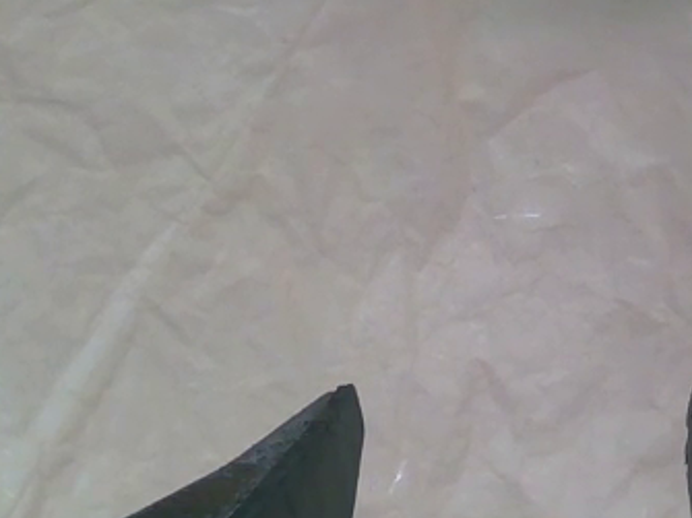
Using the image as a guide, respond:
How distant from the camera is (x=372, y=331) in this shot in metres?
0.26

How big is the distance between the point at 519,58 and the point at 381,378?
97 mm

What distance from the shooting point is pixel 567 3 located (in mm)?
215

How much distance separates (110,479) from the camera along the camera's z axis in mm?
300

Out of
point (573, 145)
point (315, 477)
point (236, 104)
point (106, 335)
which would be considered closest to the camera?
point (315, 477)

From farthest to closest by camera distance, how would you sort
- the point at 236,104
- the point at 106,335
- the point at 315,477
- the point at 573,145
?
the point at 106,335 → the point at 236,104 → the point at 573,145 → the point at 315,477

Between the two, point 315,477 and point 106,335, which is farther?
point 106,335

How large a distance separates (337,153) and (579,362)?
0.09m

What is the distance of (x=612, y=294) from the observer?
0.743 feet

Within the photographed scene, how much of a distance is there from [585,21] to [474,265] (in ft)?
0.23

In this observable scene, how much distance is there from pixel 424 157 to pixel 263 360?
0.08 meters

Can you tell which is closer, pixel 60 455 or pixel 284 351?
pixel 284 351

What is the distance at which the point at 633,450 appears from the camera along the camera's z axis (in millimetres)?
234

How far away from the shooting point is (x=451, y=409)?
252 mm

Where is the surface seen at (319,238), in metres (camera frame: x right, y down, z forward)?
(-0.006, -0.005, 0.255)

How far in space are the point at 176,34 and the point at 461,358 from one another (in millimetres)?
117

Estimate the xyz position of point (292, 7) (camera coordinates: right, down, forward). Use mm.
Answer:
(-12, -65, 243)

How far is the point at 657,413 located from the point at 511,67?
0.327 feet

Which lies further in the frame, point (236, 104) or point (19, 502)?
point (19, 502)

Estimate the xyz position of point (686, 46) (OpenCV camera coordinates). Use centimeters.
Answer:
(8.2, -5.2, 20.6)

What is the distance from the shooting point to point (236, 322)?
271 mm

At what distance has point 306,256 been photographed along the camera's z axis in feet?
0.84

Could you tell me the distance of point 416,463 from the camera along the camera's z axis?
26.0 cm
